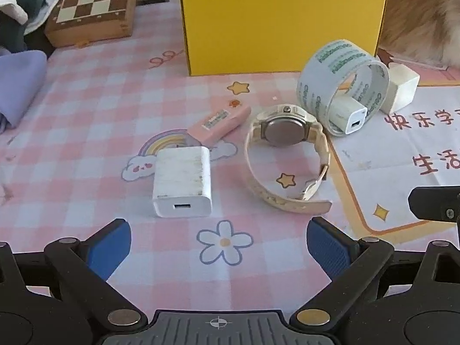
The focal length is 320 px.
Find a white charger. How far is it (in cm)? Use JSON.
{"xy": [181, 192], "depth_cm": 23.1}
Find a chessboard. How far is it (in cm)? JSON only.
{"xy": [94, 8], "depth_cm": 46.8}
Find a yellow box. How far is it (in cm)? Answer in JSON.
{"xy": [244, 20], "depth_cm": 34.1}
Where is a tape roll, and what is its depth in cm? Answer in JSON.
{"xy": [340, 59], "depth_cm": 25.9}
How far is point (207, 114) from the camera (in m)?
0.335
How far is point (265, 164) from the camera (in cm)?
28.1
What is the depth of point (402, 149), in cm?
28.4
